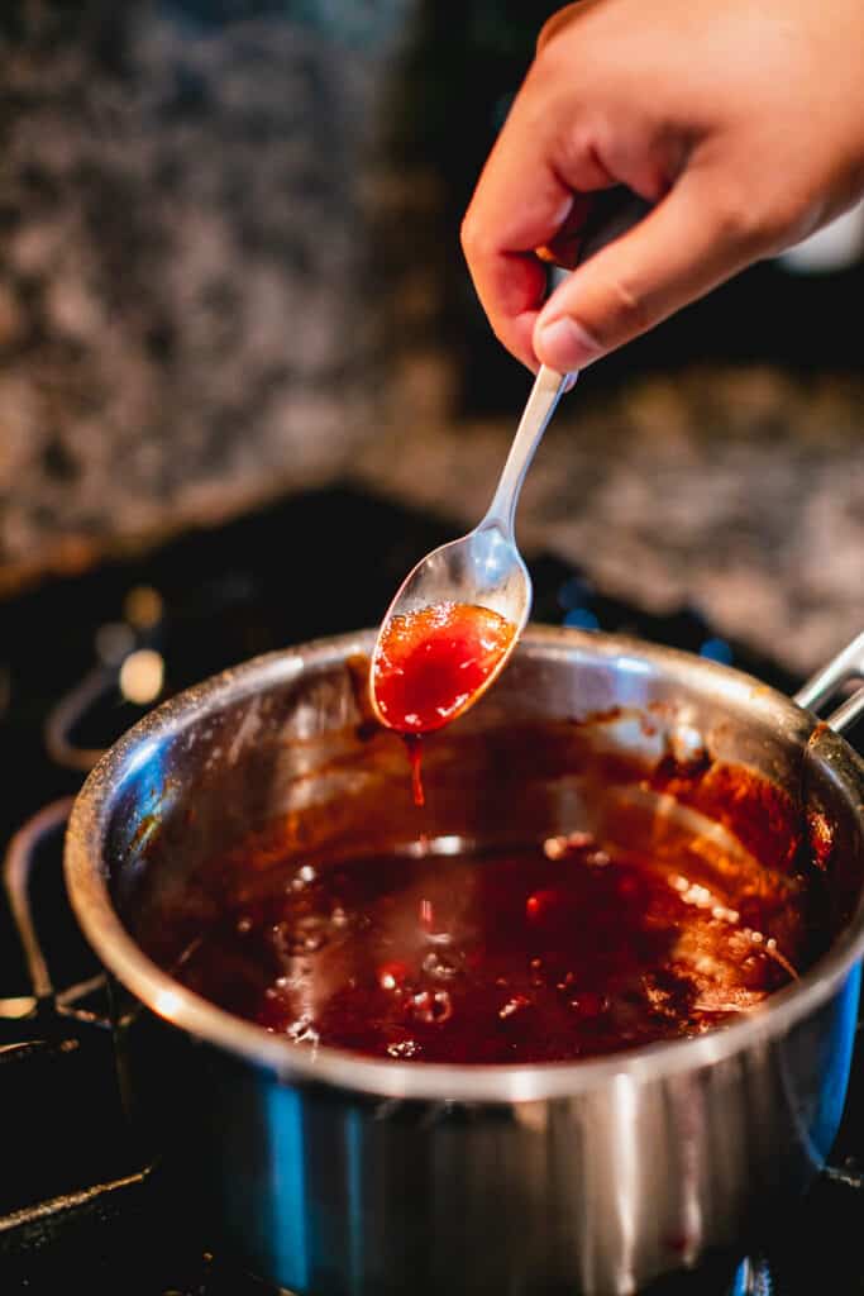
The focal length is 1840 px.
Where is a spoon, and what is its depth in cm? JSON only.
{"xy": [475, 567], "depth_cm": 44.0}
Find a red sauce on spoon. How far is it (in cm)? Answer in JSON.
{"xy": [435, 667], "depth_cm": 42.3}
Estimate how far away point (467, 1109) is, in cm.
31.4
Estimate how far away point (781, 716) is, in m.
0.410
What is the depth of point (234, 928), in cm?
43.5
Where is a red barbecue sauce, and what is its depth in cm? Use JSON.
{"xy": [471, 953], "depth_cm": 42.0}
